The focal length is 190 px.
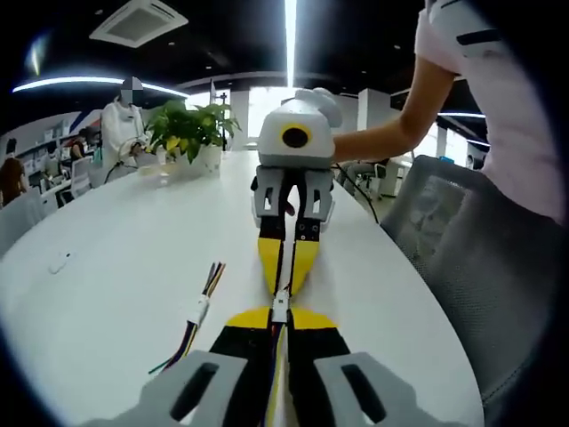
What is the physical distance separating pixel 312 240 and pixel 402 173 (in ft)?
13.723

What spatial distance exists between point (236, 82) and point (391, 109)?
440.2cm

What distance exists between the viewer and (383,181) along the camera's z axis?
10.446 feet

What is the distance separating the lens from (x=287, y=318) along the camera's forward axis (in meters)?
0.109

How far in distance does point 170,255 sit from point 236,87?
18.932 ft

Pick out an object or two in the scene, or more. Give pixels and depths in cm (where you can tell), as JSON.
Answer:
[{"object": "round white table", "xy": [116, 267]}, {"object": "white connector", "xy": [280, 307], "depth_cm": 12.2}]

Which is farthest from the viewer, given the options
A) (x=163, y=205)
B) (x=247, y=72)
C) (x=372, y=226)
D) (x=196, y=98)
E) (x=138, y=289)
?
(x=196, y=98)

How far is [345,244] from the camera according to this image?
0.906 ft

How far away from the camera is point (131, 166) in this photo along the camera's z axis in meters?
0.986

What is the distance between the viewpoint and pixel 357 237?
0.298 meters

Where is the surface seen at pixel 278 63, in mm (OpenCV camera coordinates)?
(-97, -3688, 3254)

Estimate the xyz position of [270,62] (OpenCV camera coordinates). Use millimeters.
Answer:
(-283, -3692, 3219)

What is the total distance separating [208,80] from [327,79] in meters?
3.223

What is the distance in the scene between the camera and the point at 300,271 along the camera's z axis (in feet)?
0.495

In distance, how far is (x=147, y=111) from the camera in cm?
392.6

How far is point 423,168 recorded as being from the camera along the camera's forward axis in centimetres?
26.9

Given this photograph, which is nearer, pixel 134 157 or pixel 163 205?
pixel 163 205

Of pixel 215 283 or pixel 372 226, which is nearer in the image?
pixel 215 283
